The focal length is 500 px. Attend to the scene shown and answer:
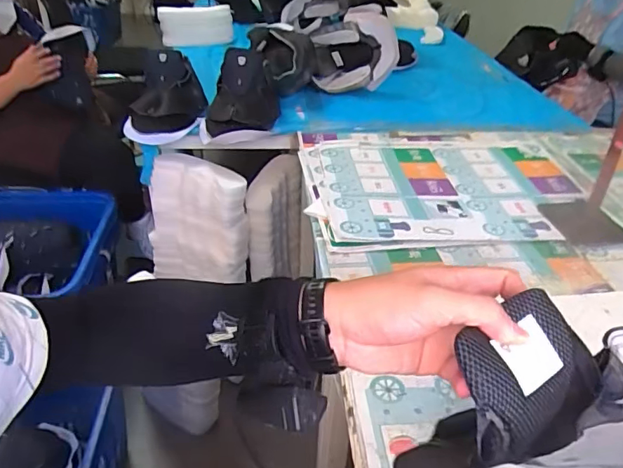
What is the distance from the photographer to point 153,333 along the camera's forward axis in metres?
0.44

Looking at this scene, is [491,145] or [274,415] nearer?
[274,415]

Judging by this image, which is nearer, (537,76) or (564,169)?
(564,169)

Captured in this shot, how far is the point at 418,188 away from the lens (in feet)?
3.45

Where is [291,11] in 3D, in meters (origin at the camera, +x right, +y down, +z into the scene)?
(-0.078, -0.856, 1.936)

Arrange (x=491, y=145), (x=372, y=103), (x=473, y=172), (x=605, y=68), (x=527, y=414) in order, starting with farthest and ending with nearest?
(x=605, y=68) > (x=372, y=103) > (x=491, y=145) > (x=473, y=172) > (x=527, y=414)

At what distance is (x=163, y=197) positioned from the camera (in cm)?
130.9

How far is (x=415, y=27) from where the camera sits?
2375 mm

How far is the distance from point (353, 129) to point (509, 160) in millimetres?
388

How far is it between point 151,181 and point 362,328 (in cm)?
111.5

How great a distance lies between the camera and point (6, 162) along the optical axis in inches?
69.32

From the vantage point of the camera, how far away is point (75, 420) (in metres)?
1.40

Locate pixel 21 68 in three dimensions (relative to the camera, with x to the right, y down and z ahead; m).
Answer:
(-0.932, -0.530, 1.591)

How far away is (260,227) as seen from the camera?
1.33 metres

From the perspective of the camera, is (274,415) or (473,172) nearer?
(274,415)

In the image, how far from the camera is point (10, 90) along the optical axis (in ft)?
5.28

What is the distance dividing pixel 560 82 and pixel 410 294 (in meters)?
2.09

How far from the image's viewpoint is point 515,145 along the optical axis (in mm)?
1257

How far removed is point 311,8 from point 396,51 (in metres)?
0.59

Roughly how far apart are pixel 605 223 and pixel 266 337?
0.82 metres

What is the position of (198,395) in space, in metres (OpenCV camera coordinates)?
(-0.298, 0.426, 1.323)

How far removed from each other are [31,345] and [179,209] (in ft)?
3.23

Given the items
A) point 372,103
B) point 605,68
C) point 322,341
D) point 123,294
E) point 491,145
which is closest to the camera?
point 322,341
